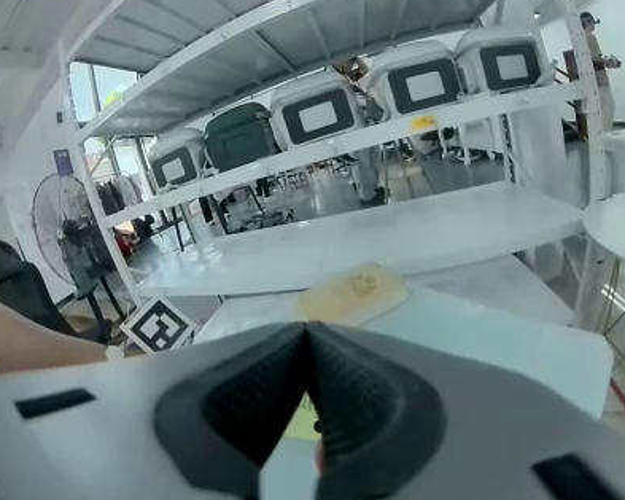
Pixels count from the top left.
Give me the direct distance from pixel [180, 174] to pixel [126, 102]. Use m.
Roughly 0.366 m
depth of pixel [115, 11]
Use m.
Roughly 0.480 m
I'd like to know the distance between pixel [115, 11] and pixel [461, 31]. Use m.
Roughly 1.595 m
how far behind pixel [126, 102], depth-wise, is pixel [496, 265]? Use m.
Roughly 0.525 m
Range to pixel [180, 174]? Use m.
Roughly 0.911 m
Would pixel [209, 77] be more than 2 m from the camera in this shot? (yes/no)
No
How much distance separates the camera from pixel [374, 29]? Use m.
Roughly 0.734 m
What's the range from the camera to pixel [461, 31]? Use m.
Roughly 0.751 m
